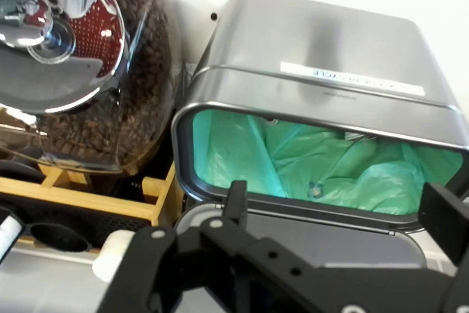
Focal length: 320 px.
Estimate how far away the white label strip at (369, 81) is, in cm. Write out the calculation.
Physical size ≈ 12.0 cm
Opposite edges: (280, 66), (424, 91)
Apparent size = √((424 - 280)² + (91 - 66)²) = 146 px
Depth = focal length · physical size / apparent size = 320 · 12.0 / 146 = 26.3 cm
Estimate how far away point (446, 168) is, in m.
0.278
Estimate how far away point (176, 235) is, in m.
0.113
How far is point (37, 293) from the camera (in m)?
0.409
